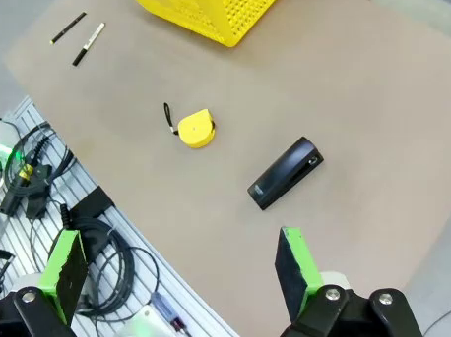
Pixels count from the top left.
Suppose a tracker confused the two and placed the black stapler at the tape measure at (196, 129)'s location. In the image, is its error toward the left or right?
left
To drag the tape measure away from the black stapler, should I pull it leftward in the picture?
yes
